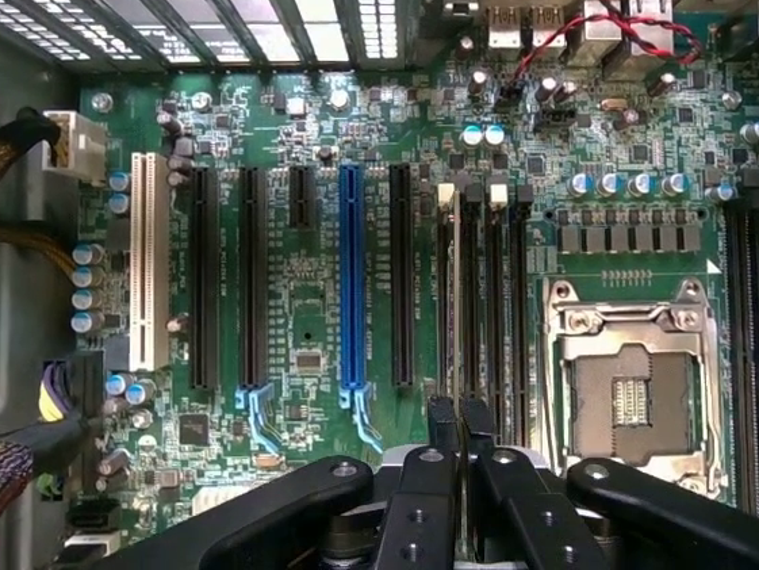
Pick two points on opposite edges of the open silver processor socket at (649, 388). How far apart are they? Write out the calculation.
True size ~ 6.8 cm
Edges: (561, 392), (718, 386)
Size in pixels = sqrt((718 - 561)**2 + (392 - 386)**2) = 157 px
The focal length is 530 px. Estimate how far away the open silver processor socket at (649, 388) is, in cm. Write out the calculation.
Depth = focal length * true size / size in pixels = 530 * 6.8 / 157 = 23.0 cm
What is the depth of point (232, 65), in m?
0.224
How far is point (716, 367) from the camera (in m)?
0.226
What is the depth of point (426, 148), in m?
0.229
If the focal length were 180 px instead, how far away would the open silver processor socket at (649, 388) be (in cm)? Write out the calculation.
Depth = focal length * true size / size in pixels = 180 * 6.8 / 157 = 7.8 cm
